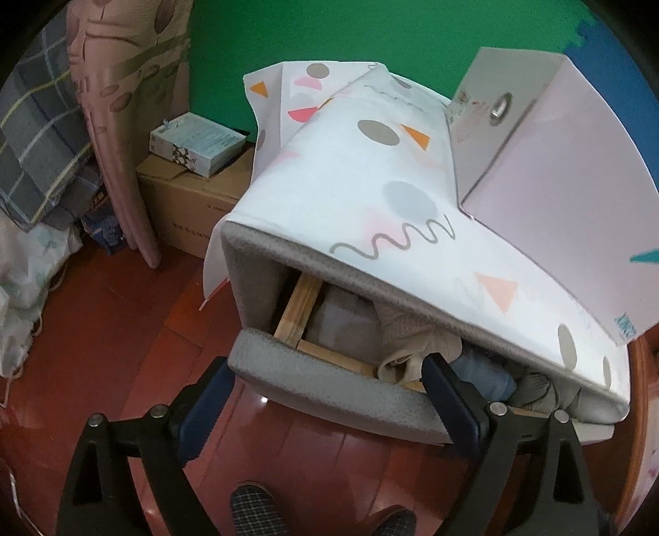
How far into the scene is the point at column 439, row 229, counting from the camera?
11.3 centimetres.

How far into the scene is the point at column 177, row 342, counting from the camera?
46.6 centimetres.

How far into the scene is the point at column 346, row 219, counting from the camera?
10.2 centimetres.

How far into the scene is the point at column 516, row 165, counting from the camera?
8.9 centimetres.

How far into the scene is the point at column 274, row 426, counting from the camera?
43.6 centimetres.

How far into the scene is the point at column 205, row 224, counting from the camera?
44.1 centimetres.

